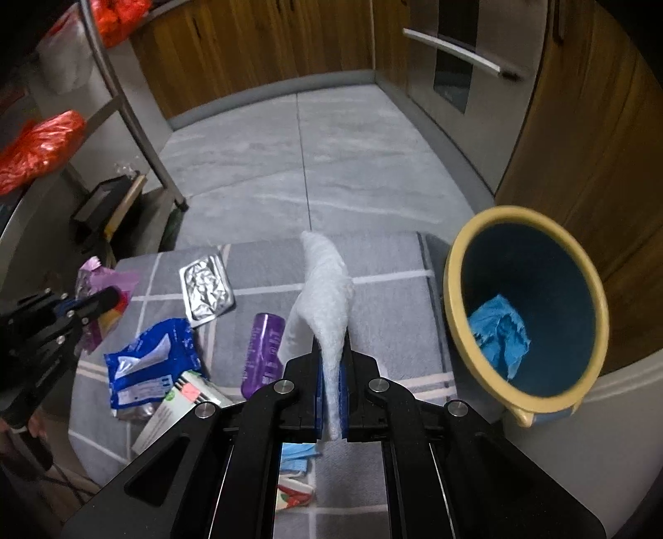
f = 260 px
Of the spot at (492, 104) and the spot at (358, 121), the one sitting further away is the spot at (358, 121).
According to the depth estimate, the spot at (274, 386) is 3in from the camera.
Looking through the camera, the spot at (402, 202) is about 26in away.
